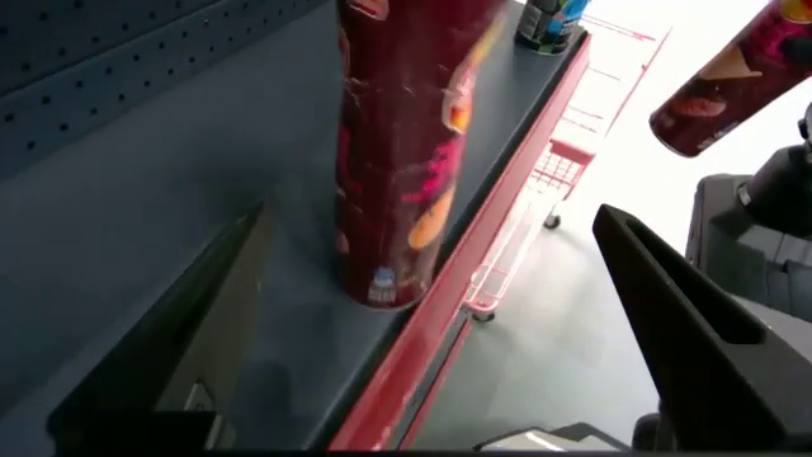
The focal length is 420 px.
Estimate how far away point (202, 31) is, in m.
0.387
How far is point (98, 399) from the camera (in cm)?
6.7
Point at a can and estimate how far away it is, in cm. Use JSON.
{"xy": [759, 67], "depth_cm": 35.6}
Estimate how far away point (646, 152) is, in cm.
206.2
